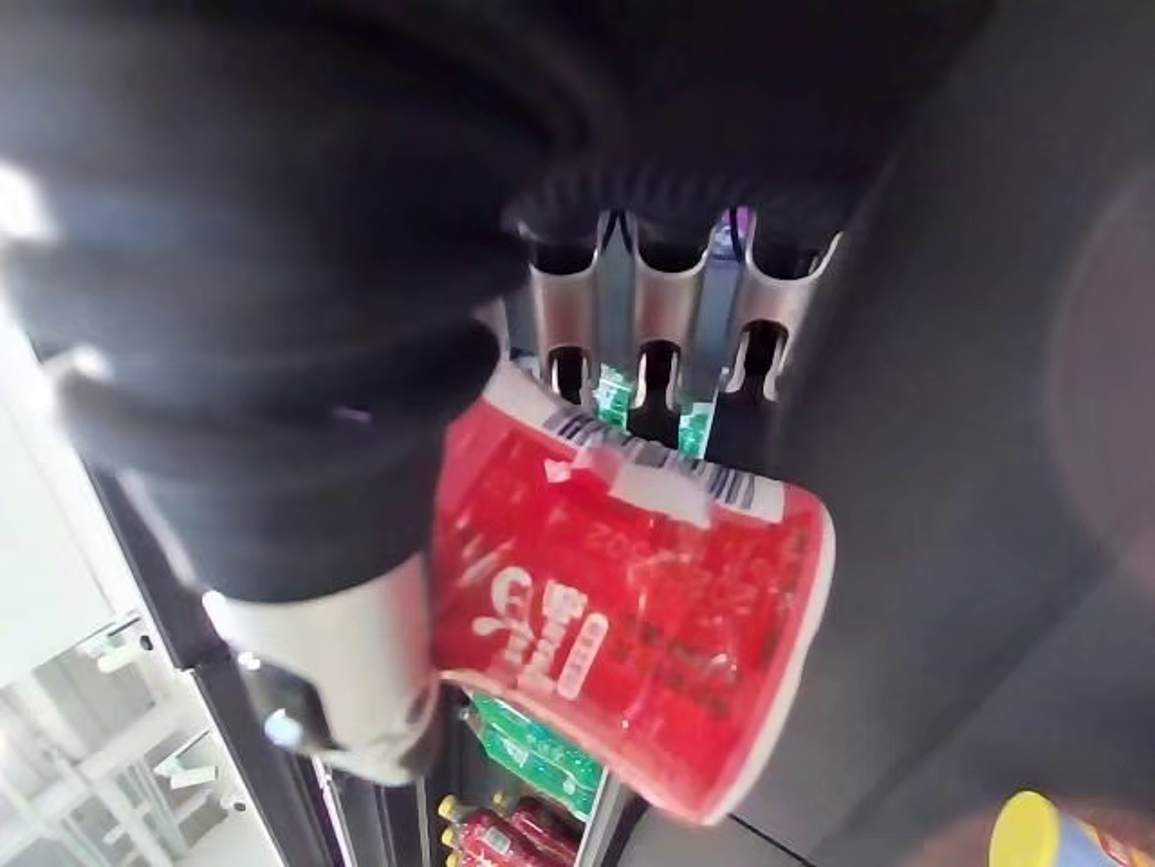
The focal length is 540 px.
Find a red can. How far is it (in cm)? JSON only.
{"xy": [630, 616], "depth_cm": 8.6}
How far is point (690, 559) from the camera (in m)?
0.088
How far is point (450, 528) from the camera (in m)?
0.092
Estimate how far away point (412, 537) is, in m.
0.069
